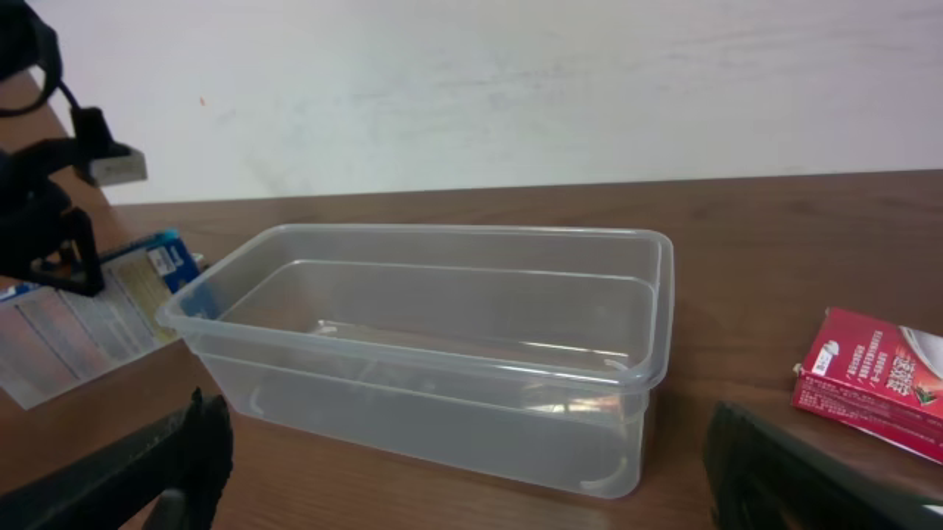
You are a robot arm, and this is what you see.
Question: How far to the side of the end effector does the red box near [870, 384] lie? Use m.
Answer: Right by 0.208 meters

Question: Please say whether the container near [495, 390] lies to the right of the robot's hand. (Y/N)
Answer: Y

Question: How far must the jaws travel forward to reach the level of the container near [495, 390]? Use m.
Answer: 0.109 meters

Question: Give me the range from the camera to the red box. Use m.
Answer: 0.246 meters

